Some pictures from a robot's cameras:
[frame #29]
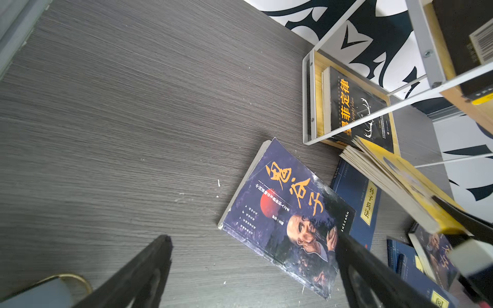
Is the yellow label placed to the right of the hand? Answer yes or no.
yes
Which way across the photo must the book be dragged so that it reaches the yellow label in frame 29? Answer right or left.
right
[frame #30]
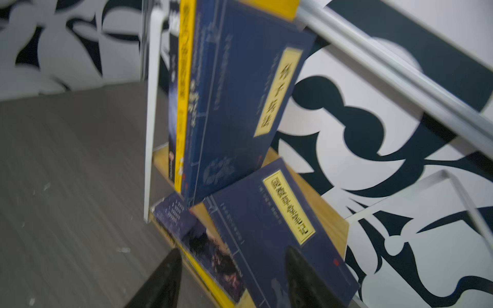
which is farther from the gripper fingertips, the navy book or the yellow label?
yellow label
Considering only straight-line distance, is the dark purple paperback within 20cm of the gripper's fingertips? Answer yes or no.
no
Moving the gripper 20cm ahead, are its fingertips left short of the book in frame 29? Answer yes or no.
no
